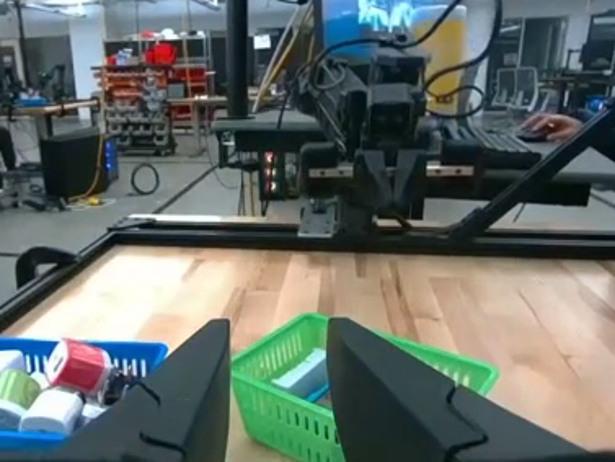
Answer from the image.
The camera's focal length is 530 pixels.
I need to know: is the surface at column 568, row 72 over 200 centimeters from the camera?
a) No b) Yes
b
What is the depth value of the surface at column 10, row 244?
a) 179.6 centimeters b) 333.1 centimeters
b
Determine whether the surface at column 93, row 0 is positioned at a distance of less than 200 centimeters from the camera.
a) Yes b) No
b
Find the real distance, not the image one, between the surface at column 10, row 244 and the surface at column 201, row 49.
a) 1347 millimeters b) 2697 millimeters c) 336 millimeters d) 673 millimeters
b
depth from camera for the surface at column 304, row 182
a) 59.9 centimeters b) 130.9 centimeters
a
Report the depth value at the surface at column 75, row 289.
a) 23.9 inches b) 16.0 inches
a
